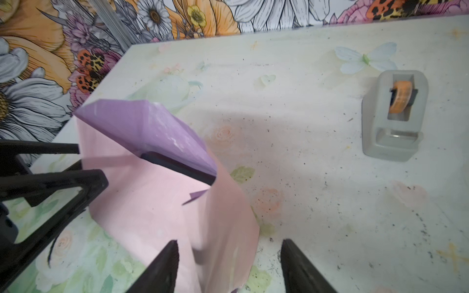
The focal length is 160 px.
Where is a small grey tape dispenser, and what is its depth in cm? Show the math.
Pixel: (391, 127)
Opposite edges: (388, 159), (398, 70)
Size in the image = sqrt((398 - 388)**2 + (159 - 70)**2) = 90 px
Real size ~ 12.2 cm
Distance = focal length * real size / size in the image = 160 * 12.2 / 90 = 21.7 cm
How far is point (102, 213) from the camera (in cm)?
14.7
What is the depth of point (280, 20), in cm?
45.6
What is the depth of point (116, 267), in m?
0.267
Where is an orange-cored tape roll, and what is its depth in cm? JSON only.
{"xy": [403, 87], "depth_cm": 21.5}
